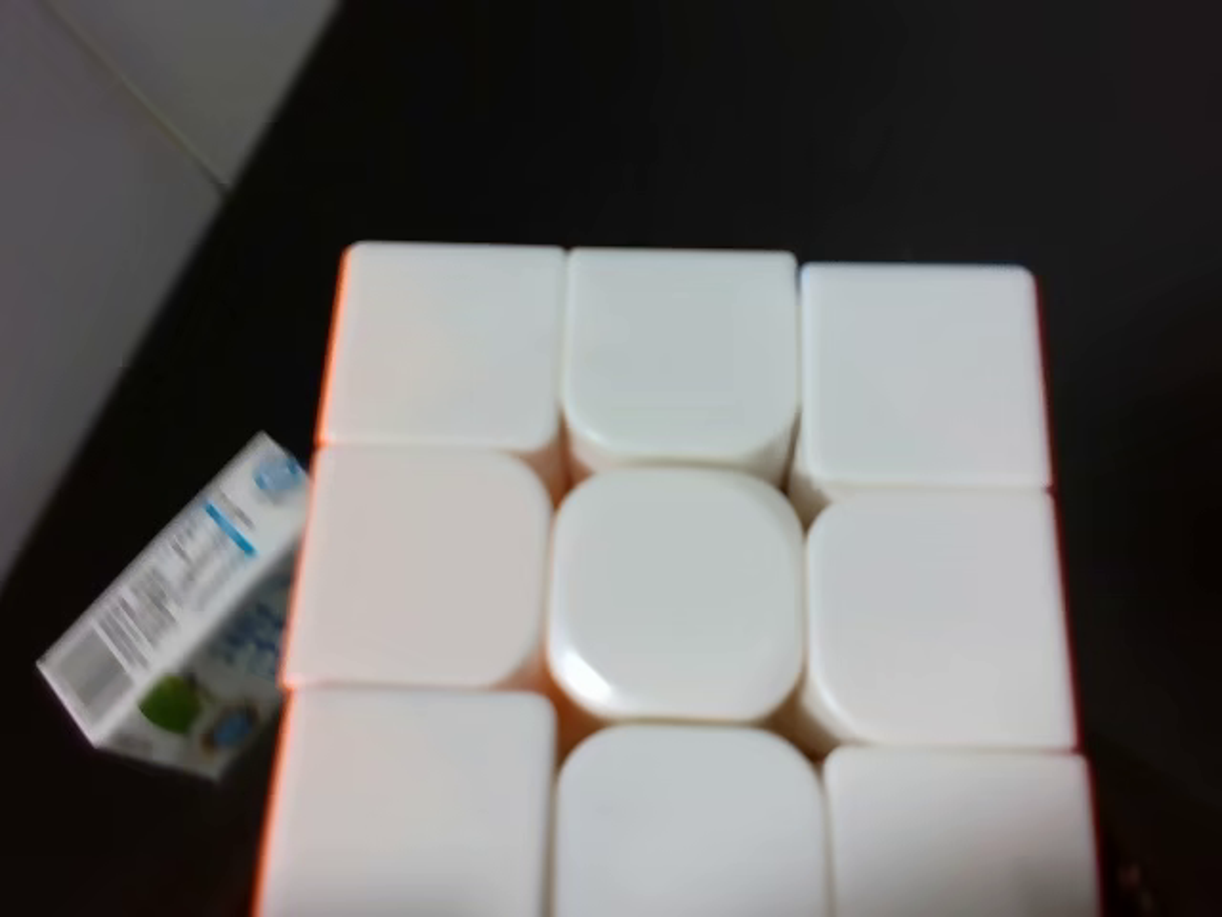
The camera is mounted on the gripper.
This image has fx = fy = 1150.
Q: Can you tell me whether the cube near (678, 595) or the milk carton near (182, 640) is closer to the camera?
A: the cube
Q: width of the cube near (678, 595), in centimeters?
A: 1.8 centimeters
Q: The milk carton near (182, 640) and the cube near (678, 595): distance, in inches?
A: 12.5 inches
